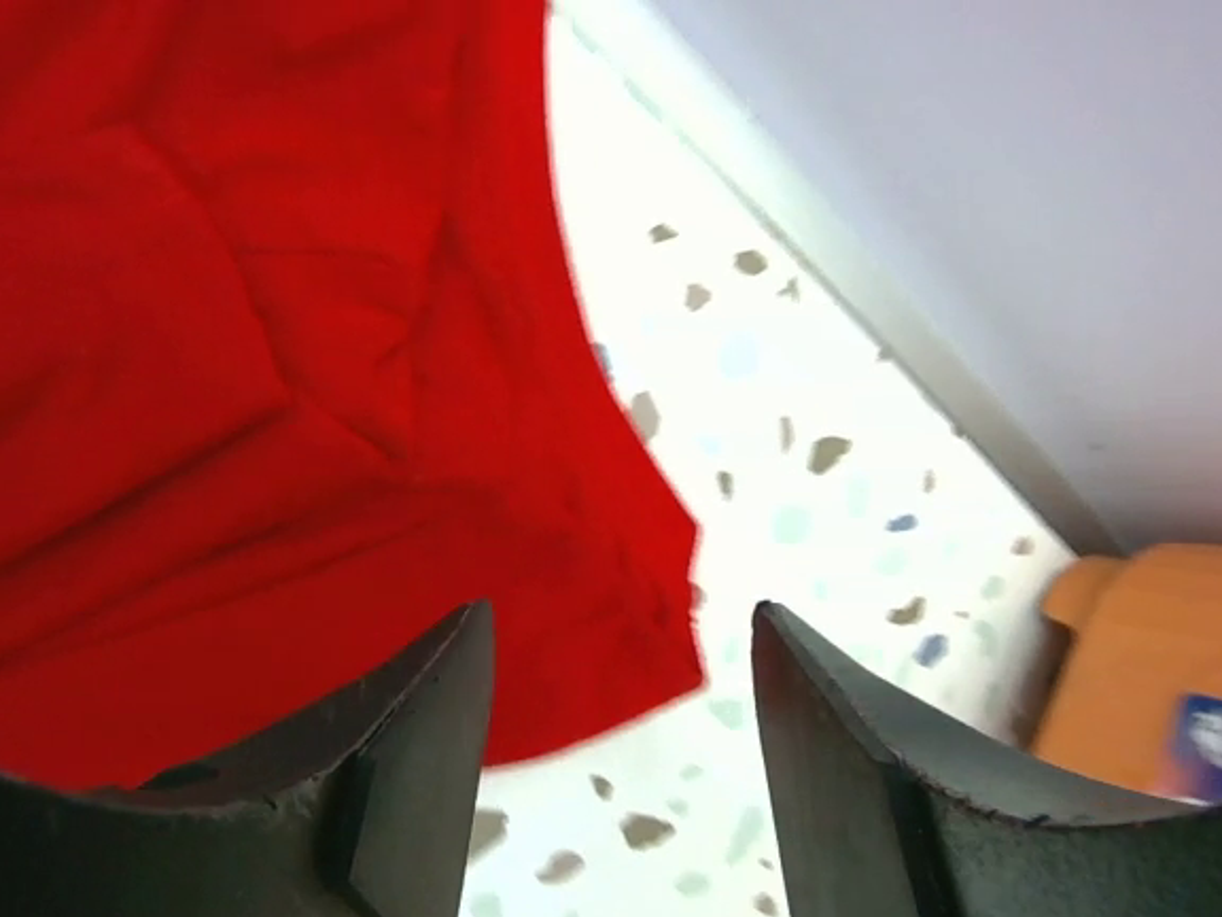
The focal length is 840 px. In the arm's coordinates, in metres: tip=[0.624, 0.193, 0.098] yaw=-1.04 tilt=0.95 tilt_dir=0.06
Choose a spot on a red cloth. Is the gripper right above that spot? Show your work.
Red cloth: pixel (274, 404)
Going straight down, the gripper lands at: (464, 577)
Error right in the image ≈ -0.046 m
Error up in the image ≈ 0.041 m
Image right, in the arm's axes = (cos(yaw), sin(yaw)) = (cos(-1.04), sin(-1.04)) = (0.506, -0.862)
Image up, in the arm's axes = (-sin(yaw), cos(yaw)) = (0.862, 0.506)
Move = error right × image right + error up × image up = -0.046 × (0.506, -0.862) + 0.041 × (0.862, 0.506) = (0.012, 0.060) m
Goal = tip + move = (0.624, 0.193) + (0.012, 0.060) = (0.636, 0.253) m
Distance to move = √(0.012² + 0.060²) = 0.061 m
Lined up (within 0.02 m)? 0.061 ≥ 0.02, so no
